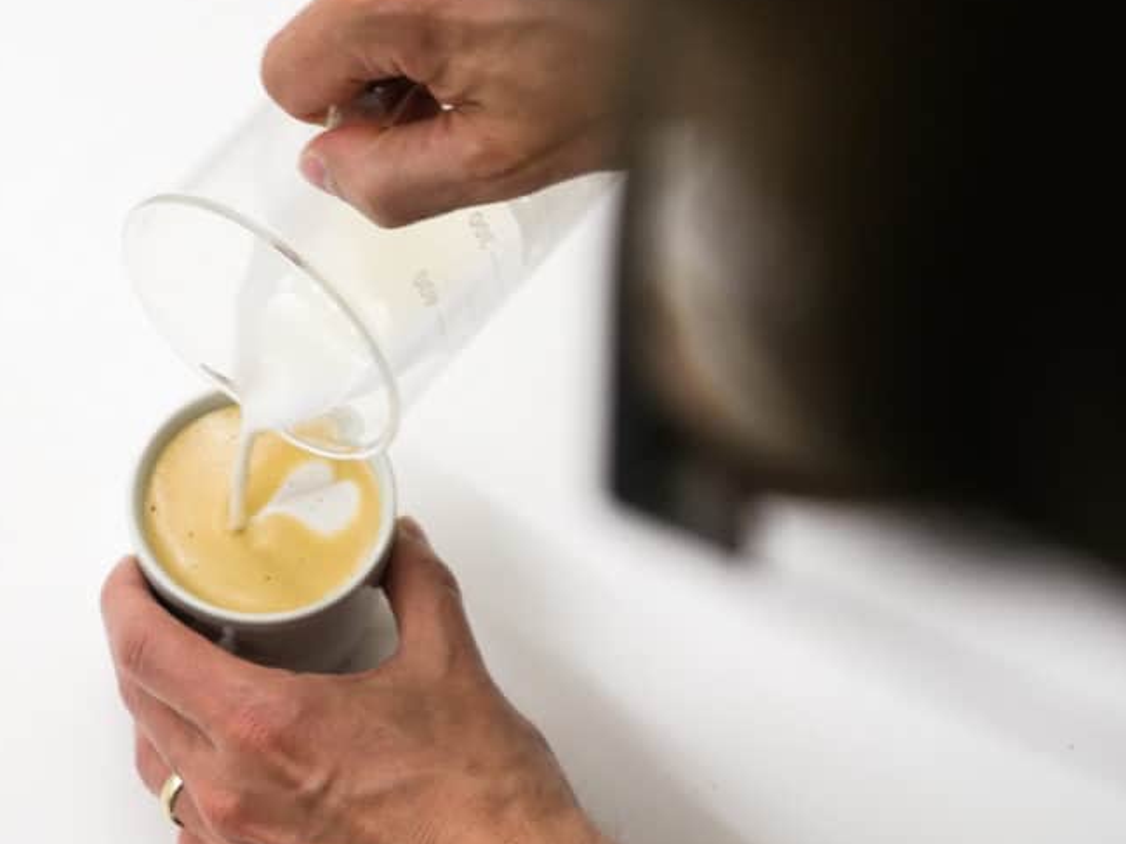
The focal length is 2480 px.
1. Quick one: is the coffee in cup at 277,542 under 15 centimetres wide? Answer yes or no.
Yes.
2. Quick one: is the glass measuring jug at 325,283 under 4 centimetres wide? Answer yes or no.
No.
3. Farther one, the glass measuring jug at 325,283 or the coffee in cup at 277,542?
The coffee in cup.
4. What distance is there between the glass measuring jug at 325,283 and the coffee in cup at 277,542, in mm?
135 millimetres.
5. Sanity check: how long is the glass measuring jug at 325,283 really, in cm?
13.2 centimetres.
